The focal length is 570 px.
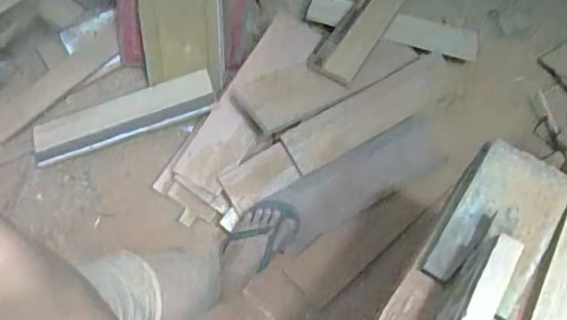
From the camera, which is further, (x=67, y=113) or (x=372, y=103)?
(x=67, y=113)

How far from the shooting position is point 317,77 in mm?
1339

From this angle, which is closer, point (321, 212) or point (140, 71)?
point (321, 212)

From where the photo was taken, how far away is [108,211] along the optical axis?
53.39 inches

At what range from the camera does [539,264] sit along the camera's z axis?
68.7cm

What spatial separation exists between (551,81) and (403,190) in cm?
46.4

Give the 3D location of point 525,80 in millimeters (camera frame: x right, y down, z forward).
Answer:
(633, -206, 1486)

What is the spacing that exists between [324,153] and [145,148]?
46.2cm

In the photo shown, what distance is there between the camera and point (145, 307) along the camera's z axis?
654 millimetres

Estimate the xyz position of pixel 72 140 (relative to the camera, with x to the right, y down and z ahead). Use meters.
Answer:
(-0.513, -0.048, 1.383)

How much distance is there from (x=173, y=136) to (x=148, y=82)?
171 mm

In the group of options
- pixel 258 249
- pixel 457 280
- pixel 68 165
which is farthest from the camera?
pixel 68 165

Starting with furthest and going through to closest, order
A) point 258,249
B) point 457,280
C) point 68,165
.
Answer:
point 68,165 → point 258,249 → point 457,280

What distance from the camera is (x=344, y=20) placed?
4.615 feet

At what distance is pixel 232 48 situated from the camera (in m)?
1.66

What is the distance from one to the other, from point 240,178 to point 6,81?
26.50 inches

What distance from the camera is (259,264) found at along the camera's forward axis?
1.25 meters

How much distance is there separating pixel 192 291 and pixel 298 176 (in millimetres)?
556

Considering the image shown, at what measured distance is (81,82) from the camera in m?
1.47

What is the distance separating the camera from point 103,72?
146.6cm

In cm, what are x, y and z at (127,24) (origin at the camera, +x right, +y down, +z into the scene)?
(-38.9, -33.8, 142.3)

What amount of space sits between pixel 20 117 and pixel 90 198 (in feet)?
0.96

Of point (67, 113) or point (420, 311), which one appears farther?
point (67, 113)
